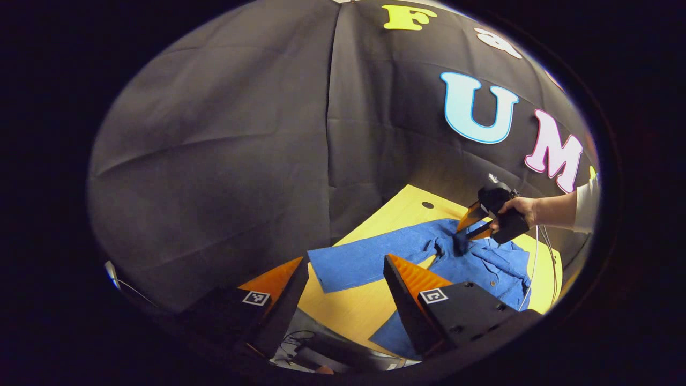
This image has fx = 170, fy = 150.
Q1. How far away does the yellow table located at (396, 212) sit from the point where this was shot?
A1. Around 0.581 m

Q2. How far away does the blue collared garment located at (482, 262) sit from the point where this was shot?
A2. Around 0.363 m

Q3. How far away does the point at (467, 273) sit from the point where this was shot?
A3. Around 0.332 m

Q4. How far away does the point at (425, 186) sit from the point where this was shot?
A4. Around 0.717 m

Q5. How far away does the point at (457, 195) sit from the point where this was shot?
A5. Around 0.634 m

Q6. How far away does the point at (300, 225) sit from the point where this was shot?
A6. Around 0.689 m

